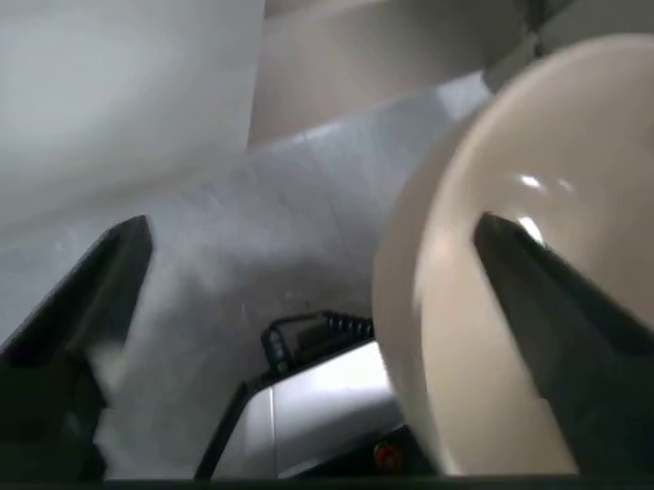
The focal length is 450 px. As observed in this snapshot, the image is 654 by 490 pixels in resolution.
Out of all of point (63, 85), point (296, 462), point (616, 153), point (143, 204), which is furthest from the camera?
point (143, 204)

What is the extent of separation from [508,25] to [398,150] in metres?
0.242

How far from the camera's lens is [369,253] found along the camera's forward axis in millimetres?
749

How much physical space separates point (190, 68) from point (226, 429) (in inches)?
15.61

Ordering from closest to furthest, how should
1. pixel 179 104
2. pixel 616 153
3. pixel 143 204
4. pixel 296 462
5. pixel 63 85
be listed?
pixel 616 153 → pixel 63 85 → pixel 179 104 → pixel 296 462 → pixel 143 204

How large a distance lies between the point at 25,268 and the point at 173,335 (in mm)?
245

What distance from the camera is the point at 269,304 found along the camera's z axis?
710 millimetres

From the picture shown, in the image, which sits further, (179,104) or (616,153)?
(179,104)

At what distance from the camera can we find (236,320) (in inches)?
27.48

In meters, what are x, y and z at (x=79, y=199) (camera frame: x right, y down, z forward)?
(-0.263, -0.049, 0.443)

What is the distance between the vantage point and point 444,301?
0.586ft

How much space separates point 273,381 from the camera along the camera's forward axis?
0.488 m

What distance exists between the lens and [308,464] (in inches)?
19.35

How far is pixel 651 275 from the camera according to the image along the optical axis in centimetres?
17.1

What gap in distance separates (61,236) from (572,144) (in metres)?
0.680

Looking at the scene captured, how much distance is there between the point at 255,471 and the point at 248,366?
0.232m

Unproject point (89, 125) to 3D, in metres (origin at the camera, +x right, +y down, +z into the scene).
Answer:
(-0.161, -0.081, 0.284)

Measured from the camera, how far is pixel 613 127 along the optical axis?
15.9 cm

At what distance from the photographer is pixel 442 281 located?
17.8 centimetres

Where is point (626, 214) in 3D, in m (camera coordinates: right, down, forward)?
(0.110, -0.011, 0.174)

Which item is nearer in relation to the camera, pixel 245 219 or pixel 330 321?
pixel 330 321

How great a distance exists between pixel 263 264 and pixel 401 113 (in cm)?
35.1
